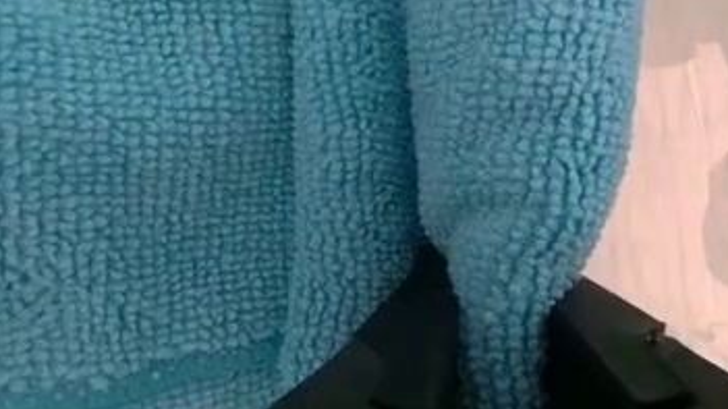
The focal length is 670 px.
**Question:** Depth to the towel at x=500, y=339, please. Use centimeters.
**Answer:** ~8.2 cm.

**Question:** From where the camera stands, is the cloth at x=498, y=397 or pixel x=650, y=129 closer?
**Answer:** The cloth at x=498, y=397.

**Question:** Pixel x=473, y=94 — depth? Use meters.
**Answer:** ~0.086 m.

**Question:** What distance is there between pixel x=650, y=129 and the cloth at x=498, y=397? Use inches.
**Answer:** ~3.7 in.

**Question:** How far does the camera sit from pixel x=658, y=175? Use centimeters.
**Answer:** ~15.4 cm.

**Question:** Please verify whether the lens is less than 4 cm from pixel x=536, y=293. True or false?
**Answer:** False.

